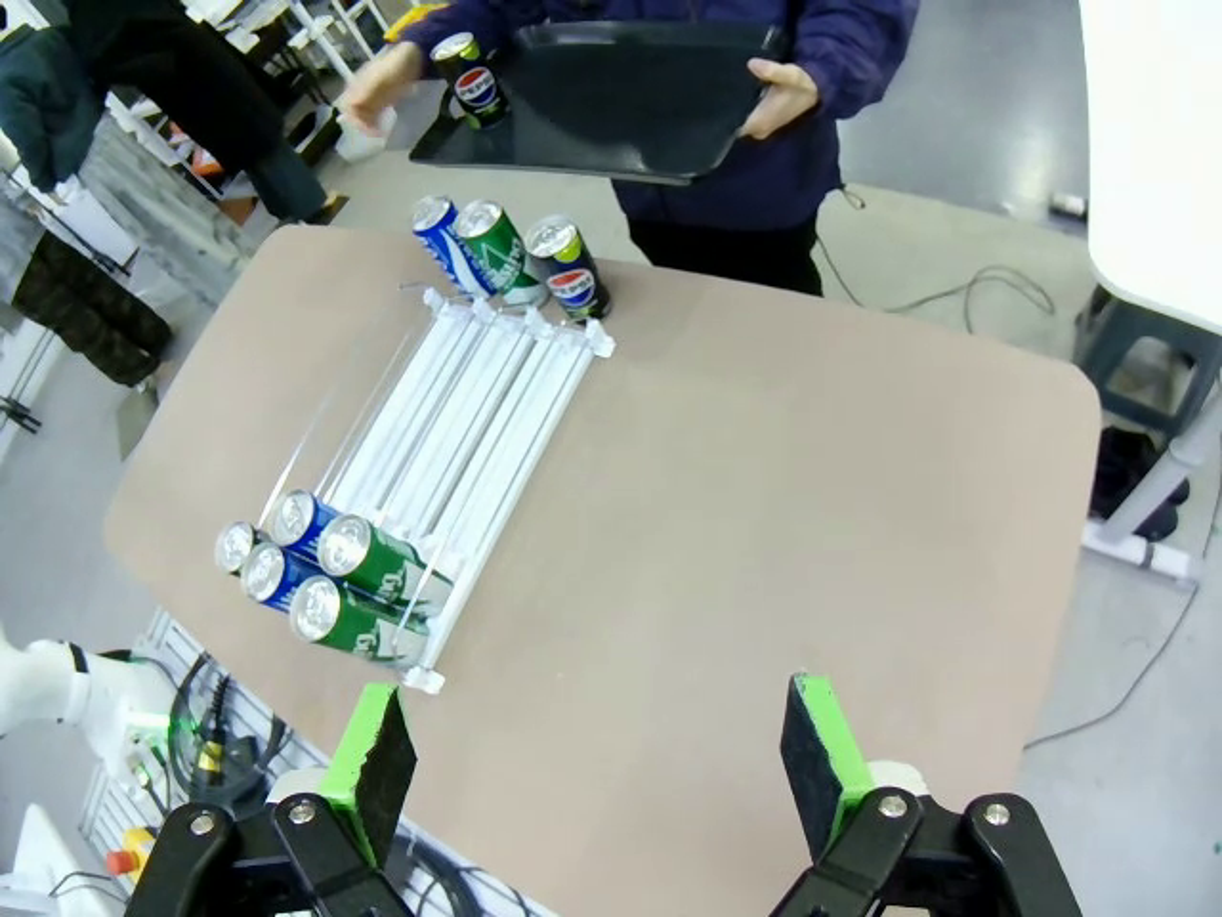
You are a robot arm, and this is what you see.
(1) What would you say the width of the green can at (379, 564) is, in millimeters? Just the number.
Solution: 50
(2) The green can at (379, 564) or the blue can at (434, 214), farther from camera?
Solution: blue can
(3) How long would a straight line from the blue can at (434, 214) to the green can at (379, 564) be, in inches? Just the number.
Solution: 14
